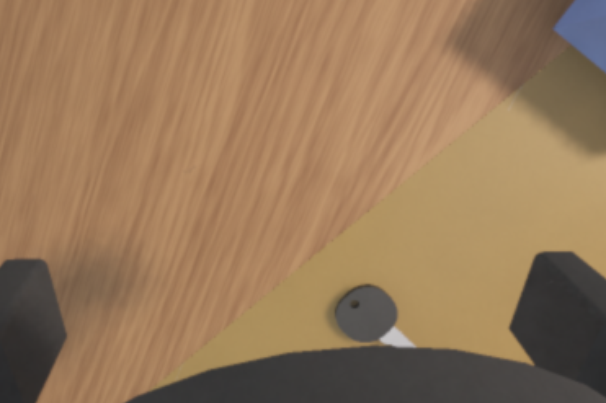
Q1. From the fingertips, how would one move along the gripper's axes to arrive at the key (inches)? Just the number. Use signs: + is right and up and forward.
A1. (1.6, -2.6, 2.8)

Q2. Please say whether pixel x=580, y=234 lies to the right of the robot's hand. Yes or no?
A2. yes

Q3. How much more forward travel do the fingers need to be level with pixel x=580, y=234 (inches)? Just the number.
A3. 3.0

